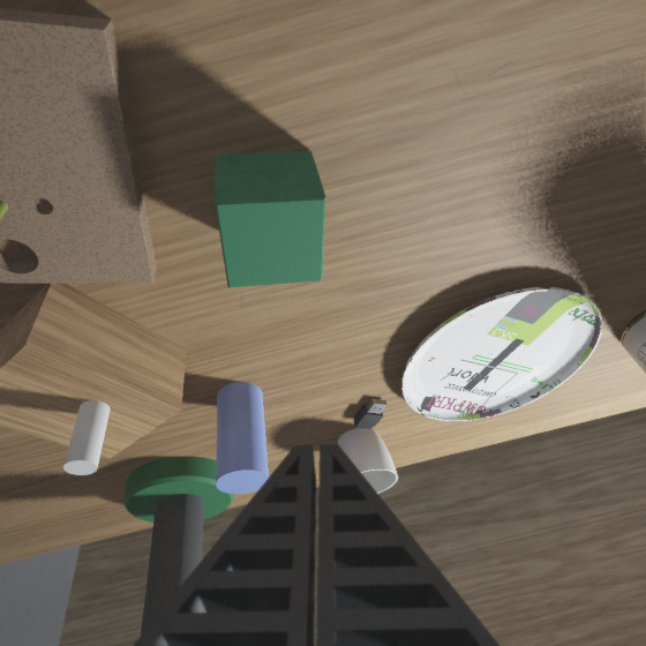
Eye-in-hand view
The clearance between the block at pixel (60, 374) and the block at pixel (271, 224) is 78 millimetres.
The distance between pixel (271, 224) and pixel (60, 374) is 124 millimetres.
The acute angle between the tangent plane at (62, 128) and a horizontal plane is 0 degrees.
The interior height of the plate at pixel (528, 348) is 9 millimetres.
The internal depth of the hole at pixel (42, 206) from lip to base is 3 millimetres.
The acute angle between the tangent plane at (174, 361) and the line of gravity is 0 degrees.
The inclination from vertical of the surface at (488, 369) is 90 degrees.
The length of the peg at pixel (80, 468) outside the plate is 33 millimetres.
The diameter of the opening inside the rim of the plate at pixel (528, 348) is 141 millimetres.
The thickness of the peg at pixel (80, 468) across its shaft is 14 millimetres.
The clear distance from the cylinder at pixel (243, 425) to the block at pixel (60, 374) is 43 millimetres.
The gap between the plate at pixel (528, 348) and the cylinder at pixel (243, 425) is 99 millimetres.
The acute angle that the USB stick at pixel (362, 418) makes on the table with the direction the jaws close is 64 degrees.
